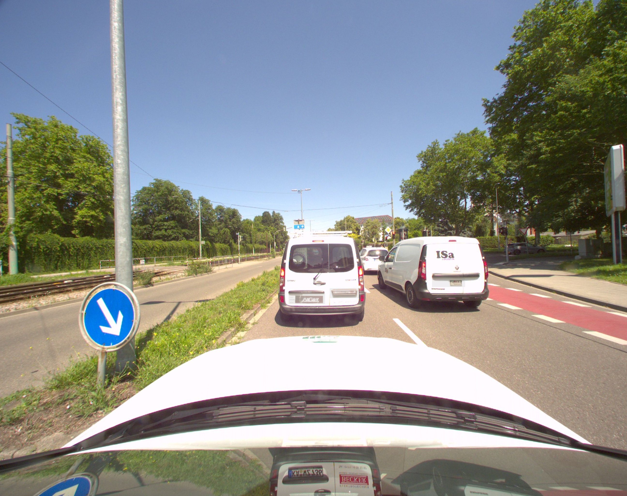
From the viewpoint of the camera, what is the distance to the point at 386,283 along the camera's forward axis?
323 inches

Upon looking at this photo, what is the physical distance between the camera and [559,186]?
15261mm

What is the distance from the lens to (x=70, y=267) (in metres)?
20.4

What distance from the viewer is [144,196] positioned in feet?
144

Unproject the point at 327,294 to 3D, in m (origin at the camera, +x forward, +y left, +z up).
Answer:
(4.45, -0.18, -0.90)

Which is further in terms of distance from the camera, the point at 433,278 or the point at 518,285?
the point at 518,285

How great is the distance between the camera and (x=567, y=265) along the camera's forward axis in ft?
42.8

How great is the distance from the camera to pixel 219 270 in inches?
720

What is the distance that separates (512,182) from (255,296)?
52.4m

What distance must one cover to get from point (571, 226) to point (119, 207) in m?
49.0

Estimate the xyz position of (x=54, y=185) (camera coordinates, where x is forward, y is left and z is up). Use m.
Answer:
(22.33, 25.09, 5.73)

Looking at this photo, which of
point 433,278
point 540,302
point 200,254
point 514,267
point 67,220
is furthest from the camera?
point 200,254

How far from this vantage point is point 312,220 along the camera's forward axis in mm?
60693

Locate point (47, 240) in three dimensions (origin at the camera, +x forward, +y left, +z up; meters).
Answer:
(18.59, 21.42, 0.45)

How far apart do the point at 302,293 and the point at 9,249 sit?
2403 cm

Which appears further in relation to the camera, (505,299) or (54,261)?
(54,261)

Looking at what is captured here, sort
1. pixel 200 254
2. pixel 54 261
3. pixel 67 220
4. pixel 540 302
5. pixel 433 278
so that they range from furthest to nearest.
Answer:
pixel 200 254 → pixel 67 220 → pixel 54 261 → pixel 540 302 → pixel 433 278

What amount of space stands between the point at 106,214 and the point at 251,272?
19.8m

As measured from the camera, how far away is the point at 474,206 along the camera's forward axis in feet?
134

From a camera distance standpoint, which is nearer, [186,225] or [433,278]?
[433,278]

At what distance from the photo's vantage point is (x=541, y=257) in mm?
21196

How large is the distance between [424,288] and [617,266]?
37.5 feet

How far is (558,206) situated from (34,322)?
26668 millimetres
